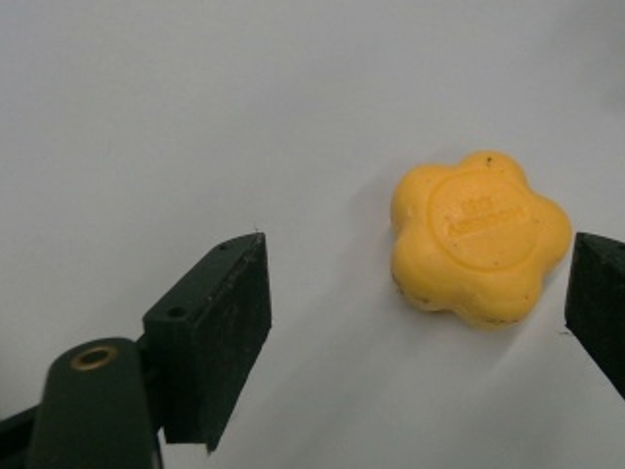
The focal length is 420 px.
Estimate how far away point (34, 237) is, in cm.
17.1
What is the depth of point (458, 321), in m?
0.16
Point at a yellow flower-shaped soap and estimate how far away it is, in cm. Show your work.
Pixel: (483, 231)
Edges: (394, 190), (541, 280)
Apparent size = √((541 - 394)² + (280 - 190)²) = 172 px
Real size ≈ 5.7 cm
Depth = focal length × real size / apparent size = 420 × 5.7 / 172 = 13.9 cm
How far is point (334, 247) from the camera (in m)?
0.17
